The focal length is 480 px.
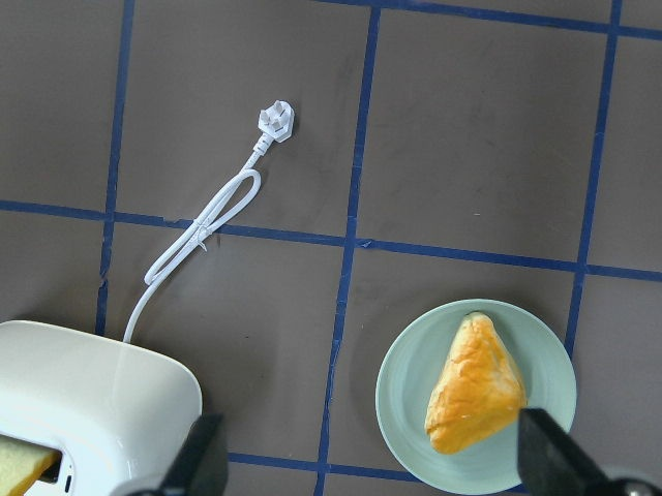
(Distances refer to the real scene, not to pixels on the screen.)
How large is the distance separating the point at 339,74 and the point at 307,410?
34.2cm

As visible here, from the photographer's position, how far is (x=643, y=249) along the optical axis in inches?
19.10

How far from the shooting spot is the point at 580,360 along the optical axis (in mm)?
493

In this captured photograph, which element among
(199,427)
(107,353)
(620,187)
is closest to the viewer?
(199,427)

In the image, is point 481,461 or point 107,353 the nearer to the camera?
point 107,353

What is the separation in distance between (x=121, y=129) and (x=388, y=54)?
27.6cm

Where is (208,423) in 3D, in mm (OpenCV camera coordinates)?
(-36, 50, 137)

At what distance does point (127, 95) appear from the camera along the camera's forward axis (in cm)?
48.0

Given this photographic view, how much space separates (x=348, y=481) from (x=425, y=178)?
1.062ft

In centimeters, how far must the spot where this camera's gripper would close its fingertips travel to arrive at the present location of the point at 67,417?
27.6

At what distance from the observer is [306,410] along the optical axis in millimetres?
498

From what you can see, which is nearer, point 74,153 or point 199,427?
point 199,427

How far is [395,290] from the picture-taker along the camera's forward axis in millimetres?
490

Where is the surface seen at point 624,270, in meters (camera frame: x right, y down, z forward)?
(0.295, 0.023, 0.486)

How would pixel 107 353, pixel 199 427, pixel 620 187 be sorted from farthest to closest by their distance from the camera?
pixel 620 187 → pixel 107 353 → pixel 199 427

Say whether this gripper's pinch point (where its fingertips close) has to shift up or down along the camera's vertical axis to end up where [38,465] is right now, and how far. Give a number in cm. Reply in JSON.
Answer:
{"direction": "down", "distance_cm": 9.7}

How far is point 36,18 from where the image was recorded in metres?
0.47

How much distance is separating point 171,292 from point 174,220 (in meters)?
0.07

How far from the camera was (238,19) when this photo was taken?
0.47 m

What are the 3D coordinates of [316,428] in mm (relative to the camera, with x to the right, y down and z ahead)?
(-18, 187, 499)

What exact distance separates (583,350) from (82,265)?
0.52 metres

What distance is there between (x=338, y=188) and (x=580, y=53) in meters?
0.27

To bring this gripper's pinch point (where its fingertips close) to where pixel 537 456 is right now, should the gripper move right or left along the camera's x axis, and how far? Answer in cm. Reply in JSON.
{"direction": "right", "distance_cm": 4.4}

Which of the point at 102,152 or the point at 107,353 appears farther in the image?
the point at 102,152

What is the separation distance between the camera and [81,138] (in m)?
0.48

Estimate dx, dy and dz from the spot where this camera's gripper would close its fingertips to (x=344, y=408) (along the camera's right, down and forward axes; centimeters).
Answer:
(0.0, 10.9, 33.8)

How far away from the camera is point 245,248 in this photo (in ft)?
1.60
